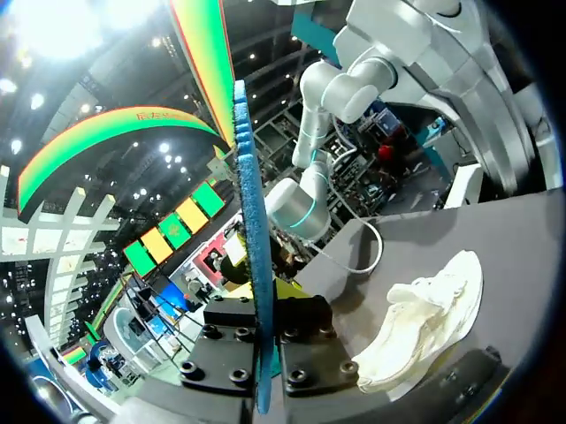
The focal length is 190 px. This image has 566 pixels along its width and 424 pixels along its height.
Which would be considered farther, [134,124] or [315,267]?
[134,124]

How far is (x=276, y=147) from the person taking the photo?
256.4cm

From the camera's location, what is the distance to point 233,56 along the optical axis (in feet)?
10.922

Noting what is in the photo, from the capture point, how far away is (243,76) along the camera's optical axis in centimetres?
407.2

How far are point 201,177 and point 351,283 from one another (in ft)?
22.175

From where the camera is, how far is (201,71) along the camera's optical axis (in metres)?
3.036

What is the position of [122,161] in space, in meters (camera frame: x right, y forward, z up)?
(-3.985, 3.475, 1.301)

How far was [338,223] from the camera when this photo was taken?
2.459 m

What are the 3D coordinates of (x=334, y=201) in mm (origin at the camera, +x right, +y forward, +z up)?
(787, 2470, 133)

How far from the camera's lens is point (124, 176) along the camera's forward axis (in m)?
3.804

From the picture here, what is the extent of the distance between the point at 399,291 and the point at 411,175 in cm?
306.1

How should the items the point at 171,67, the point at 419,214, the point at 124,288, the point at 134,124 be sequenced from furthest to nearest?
the point at 134,124
the point at 171,67
the point at 124,288
the point at 419,214

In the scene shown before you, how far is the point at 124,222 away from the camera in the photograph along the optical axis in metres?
4.659

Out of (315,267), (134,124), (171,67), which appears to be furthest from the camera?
(134,124)

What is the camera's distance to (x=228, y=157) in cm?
243.2

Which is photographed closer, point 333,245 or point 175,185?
point 333,245

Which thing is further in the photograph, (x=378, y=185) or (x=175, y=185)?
(x=175, y=185)

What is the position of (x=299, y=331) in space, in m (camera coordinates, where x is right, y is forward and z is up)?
(0.009, 0.065, -0.049)

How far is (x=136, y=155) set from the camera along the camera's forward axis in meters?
3.751

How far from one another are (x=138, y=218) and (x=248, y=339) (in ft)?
22.971

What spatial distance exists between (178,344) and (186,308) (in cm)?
214.6

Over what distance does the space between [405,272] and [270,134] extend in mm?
2565

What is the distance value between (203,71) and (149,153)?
102.47 inches
